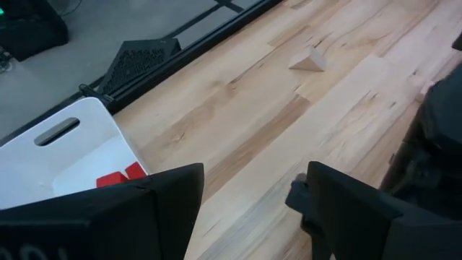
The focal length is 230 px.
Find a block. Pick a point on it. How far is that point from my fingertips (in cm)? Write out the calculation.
Where the fingertips would meet: at (255, 173), depth ≈ 11.0 cm
Block: at (308, 61), depth ≈ 37.4 cm
Ahead = object depth - fingertip depth = 37.4 - 11.0 = 26.4 cm
Right of the fingertips ≈ 11.1 cm
Down from the fingertips ≈ -13.4 cm
Distance = √(ahead² + right² + down²) = √(26.4² + 11.1² + (-13.4)²) = 31.6 cm
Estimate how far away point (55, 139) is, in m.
0.314
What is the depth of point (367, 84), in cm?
35.7
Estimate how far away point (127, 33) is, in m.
2.036
